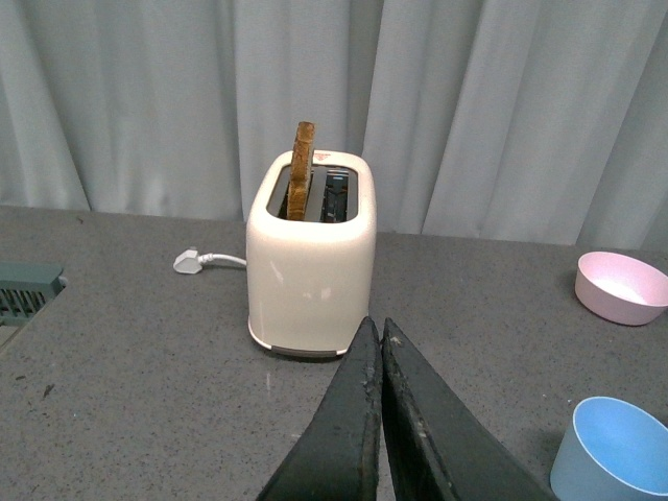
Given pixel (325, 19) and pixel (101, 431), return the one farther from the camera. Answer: pixel (325, 19)
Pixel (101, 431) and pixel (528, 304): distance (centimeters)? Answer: 51.7cm
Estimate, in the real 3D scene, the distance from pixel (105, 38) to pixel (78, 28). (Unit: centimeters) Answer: 3.6cm
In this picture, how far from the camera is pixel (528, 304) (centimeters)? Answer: 56.1cm
